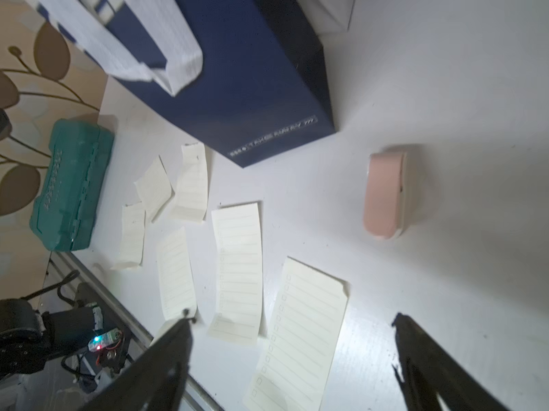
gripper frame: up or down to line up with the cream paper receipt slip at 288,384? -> down
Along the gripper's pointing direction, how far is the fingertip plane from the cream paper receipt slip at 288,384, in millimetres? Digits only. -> 62
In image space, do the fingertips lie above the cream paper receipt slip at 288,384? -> yes
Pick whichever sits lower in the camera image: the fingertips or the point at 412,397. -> the point at 412,397
